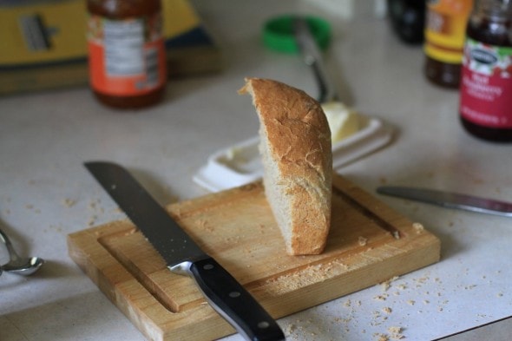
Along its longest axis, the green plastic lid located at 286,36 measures 0.07 m.
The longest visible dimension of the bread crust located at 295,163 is 0.13 m.
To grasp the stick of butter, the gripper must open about 0.03 m.
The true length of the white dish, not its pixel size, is 0.18 m.
